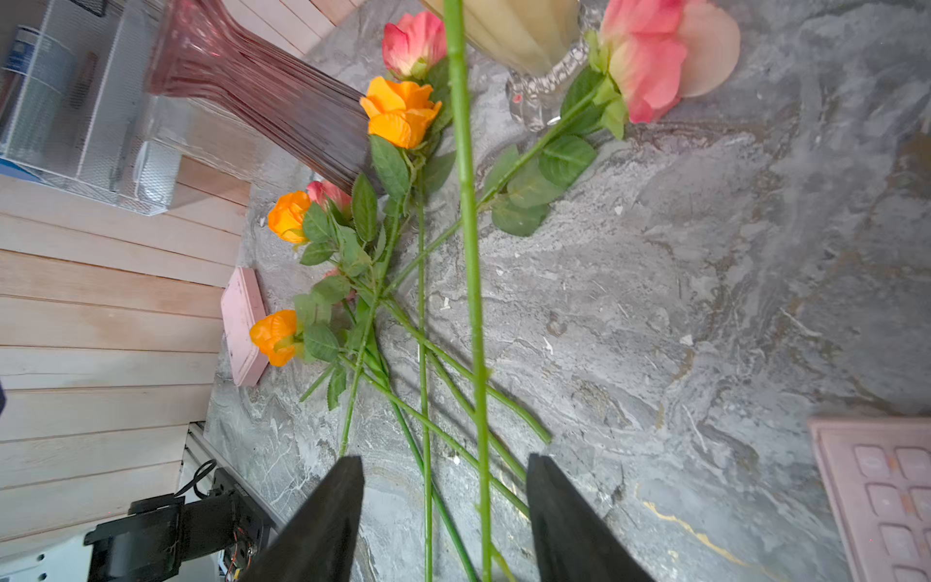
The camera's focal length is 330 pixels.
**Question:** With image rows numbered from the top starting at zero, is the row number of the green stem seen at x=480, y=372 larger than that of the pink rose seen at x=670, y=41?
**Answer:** yes

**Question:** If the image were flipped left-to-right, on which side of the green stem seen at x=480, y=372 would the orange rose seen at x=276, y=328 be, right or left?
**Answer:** right

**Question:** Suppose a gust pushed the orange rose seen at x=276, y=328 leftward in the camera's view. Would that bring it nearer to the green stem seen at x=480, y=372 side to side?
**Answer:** no

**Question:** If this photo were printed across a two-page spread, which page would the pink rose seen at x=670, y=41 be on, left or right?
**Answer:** right

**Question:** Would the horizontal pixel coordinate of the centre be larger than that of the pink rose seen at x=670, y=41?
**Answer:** no

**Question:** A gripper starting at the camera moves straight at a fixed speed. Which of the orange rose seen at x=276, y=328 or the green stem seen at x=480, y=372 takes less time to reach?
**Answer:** the green stem

